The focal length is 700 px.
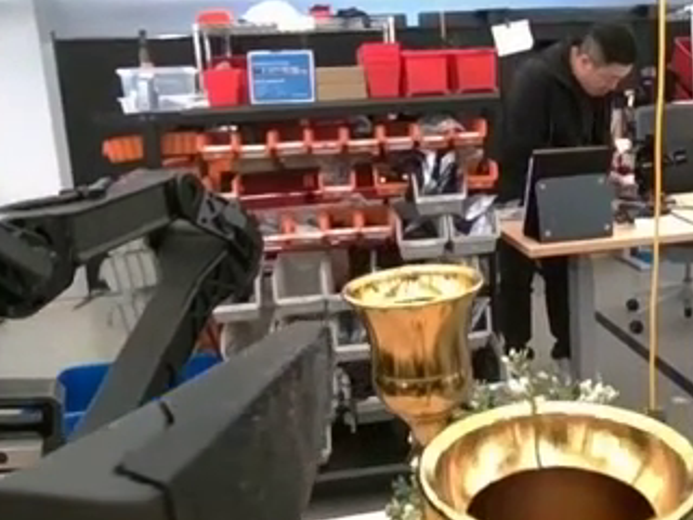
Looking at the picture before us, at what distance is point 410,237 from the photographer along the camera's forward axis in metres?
2.080

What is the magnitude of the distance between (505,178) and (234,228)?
66.75 inches

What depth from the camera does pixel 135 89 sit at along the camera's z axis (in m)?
2.592

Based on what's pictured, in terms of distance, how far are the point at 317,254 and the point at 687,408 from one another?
1.638 metres

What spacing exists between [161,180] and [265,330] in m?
1.619

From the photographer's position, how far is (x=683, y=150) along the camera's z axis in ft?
9.708

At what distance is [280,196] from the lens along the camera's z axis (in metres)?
2.162

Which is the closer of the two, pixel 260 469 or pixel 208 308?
pixel 260 469

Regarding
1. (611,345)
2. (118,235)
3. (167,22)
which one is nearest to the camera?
(118,235)

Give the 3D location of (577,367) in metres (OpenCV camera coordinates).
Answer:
(0.866, 0.403, 2.539)

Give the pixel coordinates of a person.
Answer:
[553, 107]

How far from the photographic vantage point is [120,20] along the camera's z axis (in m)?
5.175

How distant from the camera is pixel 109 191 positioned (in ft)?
1.676

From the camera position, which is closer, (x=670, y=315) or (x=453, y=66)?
(x=453, y=66)

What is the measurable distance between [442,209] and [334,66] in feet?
1.710

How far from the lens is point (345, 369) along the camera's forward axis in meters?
2.184

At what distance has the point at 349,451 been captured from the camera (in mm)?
2265

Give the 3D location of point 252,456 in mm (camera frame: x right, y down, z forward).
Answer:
(-10, 21, 78)
